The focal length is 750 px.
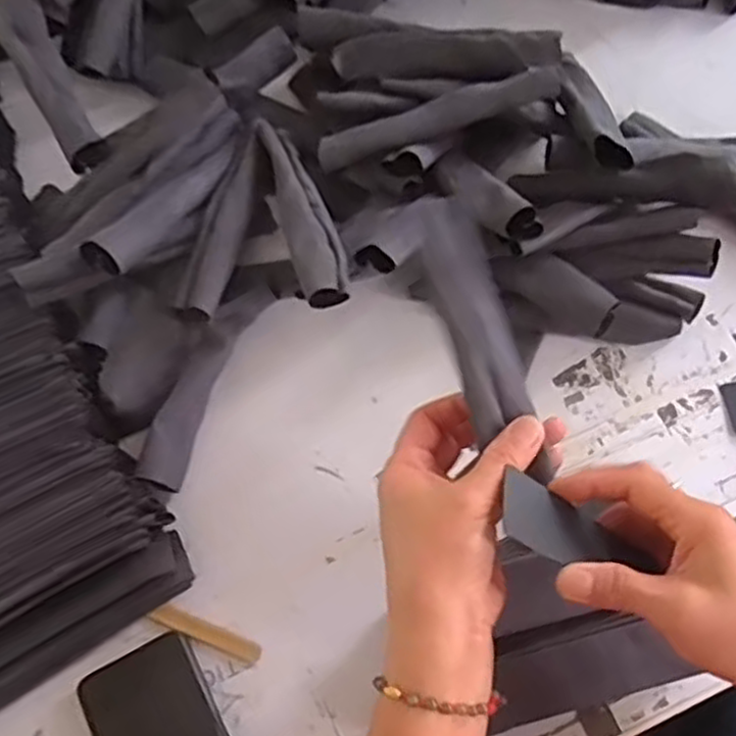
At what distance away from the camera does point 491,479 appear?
0.363m

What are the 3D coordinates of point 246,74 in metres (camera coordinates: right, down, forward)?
(-0.086, -0.225, 0.698)

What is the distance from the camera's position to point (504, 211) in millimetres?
544

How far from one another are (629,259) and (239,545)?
0.353 m

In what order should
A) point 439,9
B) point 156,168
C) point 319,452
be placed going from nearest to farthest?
point 319,452
point 156,168
point 439,9

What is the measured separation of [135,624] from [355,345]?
0.854ft

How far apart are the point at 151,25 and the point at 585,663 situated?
2.188 feet

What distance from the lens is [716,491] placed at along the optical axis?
0.504 m

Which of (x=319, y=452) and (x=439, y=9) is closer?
(x=319, y=452)

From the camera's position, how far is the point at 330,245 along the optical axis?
23.03 inches

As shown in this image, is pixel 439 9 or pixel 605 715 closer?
pixel 605 715

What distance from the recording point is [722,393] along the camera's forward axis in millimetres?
536

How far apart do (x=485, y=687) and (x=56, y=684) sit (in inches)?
13.29

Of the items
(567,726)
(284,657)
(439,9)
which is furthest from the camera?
(439,9)

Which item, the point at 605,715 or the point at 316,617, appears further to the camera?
the point at 316,617

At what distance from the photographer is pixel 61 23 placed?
2.461 ft

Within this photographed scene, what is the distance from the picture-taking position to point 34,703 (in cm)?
53.5

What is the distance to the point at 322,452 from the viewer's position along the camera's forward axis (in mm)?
577

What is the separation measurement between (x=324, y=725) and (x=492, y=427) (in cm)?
25.1

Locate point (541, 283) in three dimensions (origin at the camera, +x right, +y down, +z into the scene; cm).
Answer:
(13.1, -5.9, 56.2)

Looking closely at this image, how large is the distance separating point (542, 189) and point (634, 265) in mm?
97

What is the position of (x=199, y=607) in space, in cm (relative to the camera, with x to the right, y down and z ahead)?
(-11.6, 17.3, 53.9)

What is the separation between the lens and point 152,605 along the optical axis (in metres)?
0.543
